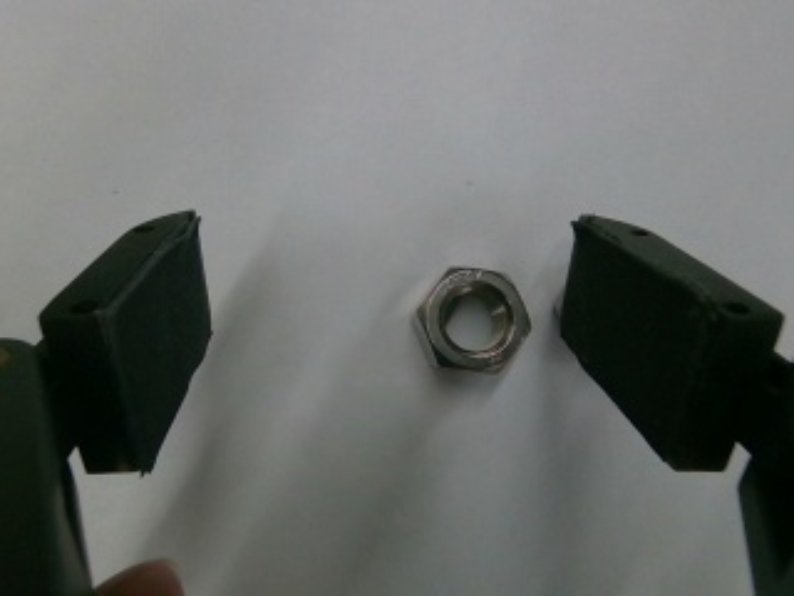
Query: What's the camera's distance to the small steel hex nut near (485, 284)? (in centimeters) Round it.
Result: The camera is 11 centimeters from the small steel hex nut near (485, 284).
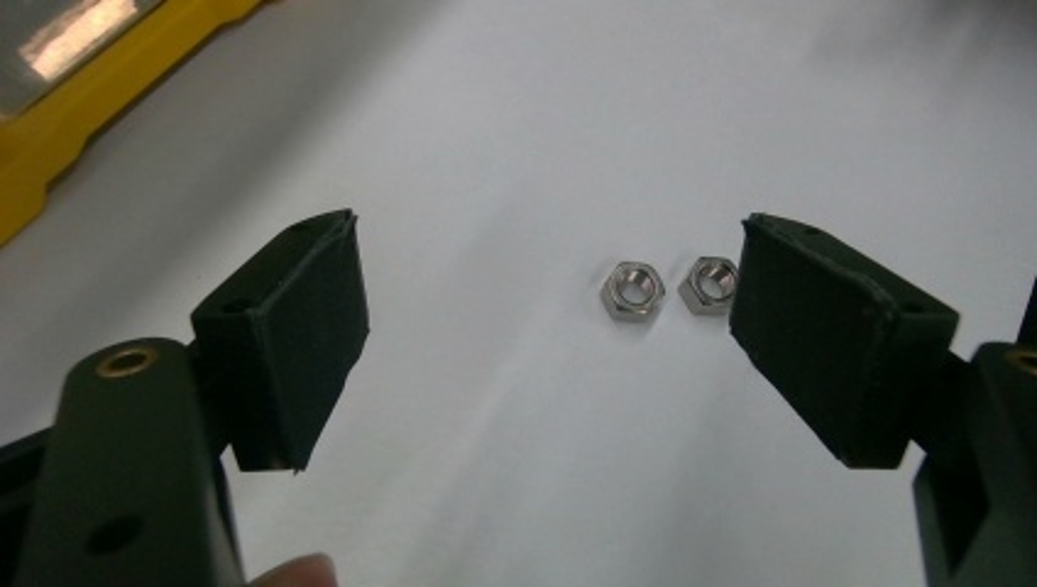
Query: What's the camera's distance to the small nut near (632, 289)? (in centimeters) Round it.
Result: The camera is 21 centimeters from the small nut near (632, 289).
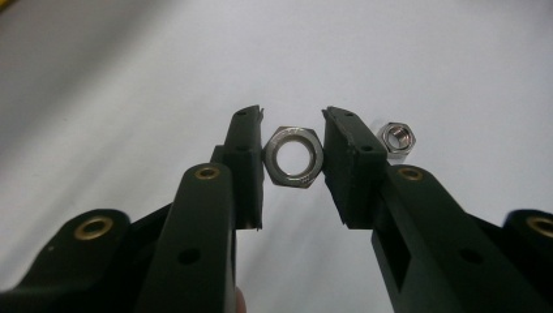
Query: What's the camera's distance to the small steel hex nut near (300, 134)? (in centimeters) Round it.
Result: The camera is 9 centimeters from the small steel hex nut near (300, 134).
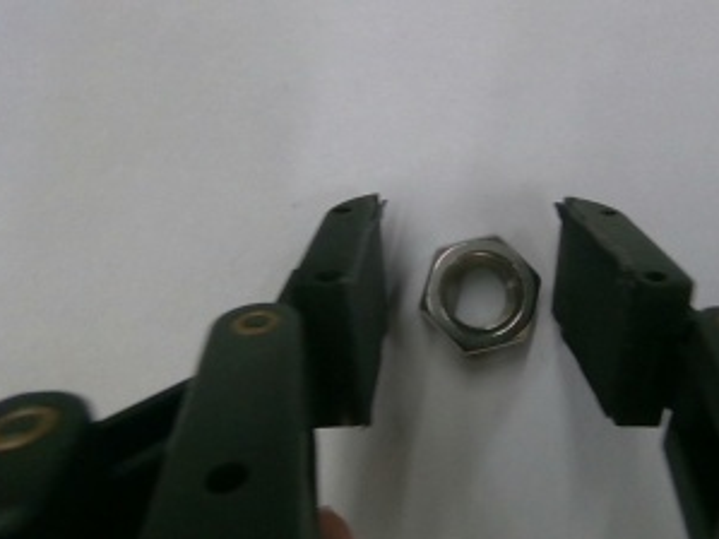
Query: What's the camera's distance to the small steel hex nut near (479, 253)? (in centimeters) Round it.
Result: The camera is 10 centimeters from the small steel hex nut near (479, 253).
